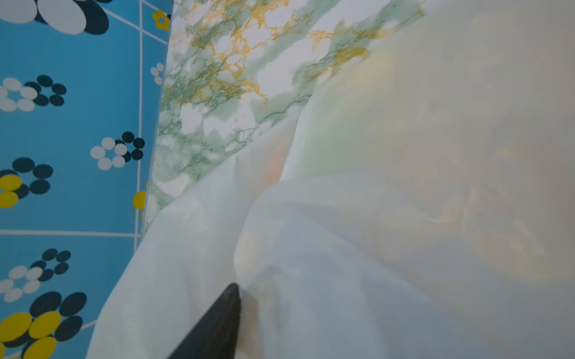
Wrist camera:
Give the range difference of the spot at (x=43, y=311) relative to the spot at (x=272, y=95). No need to be exact.
~92 mm
At what distance from the camera does the spot at (x=36, y=272) appear? No need to be exact.
~340 mm
Looking at this photo, what's the depth of the spot at (x=40, y=349)? No need to be exact.
~352 mm
Give an estimate of the distance between the spot at (x=70, y=237) and the spot at (x=43, y=311). No need to be exact.
~85 mm
